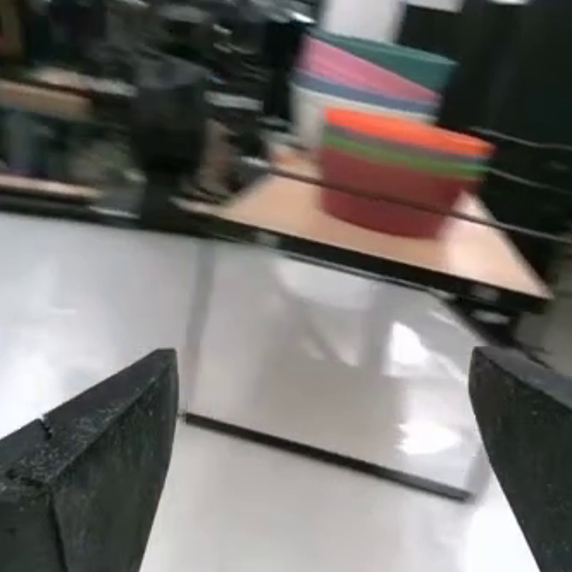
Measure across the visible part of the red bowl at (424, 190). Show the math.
Real size ~ 4.5 cm
Opposite edges: (384, 231), (398, 167)
Apparent size = sqrt((398 - 384)**2 + (231 - 167)**2) = 66 px
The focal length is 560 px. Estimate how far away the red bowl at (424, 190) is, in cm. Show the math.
Distance = focal length * real size / apparent size = 560 * 4.5 / 66 = 38.2 cm
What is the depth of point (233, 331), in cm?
53.9
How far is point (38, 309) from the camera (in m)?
0.50
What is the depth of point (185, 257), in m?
0.70
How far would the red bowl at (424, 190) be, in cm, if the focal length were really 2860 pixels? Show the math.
Distance = focal length * real size / apparent size = 2860 * 4.5 / 66 = 195.0 cm
